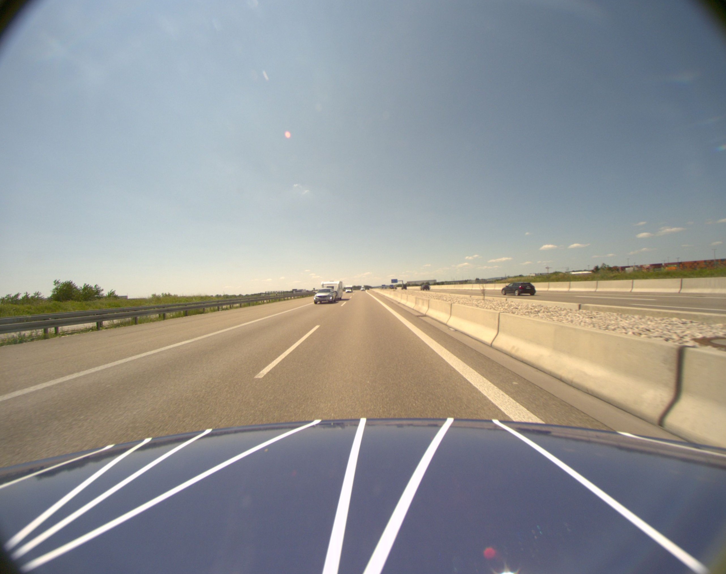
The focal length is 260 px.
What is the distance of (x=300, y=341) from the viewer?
27.1ft

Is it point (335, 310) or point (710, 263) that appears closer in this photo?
point (335, 310)

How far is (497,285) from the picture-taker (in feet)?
154

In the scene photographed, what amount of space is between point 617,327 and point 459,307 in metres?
5.10

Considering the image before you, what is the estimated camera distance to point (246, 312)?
66.5 ft

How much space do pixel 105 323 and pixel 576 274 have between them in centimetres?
4601

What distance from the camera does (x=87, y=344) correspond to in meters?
9.24

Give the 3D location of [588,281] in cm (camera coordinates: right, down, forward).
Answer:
(2433, -54, 2773)

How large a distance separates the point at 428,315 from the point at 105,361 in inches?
448

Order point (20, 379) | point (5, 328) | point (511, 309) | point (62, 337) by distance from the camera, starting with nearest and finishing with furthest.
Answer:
1. point (20, 379)
2. point (511, 309)
3. point (5, 328)
4. point (62, 337)

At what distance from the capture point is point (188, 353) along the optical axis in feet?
23.4

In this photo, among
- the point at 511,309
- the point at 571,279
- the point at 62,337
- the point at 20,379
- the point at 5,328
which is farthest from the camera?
the point at 571,279

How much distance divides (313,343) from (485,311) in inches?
220

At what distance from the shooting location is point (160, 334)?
10.7 meters

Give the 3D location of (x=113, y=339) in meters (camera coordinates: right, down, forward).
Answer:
(-9.65, 2.04, 9.94)

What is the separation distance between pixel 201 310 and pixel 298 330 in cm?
1400

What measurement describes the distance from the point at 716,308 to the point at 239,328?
69.4ft

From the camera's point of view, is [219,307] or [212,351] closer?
[212,351]

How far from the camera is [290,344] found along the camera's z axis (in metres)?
7.80

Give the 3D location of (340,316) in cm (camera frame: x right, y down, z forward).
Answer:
(-132, 171, 1494)

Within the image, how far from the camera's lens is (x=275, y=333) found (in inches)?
391

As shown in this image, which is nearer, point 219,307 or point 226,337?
point 226,337

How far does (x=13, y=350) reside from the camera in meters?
8.65
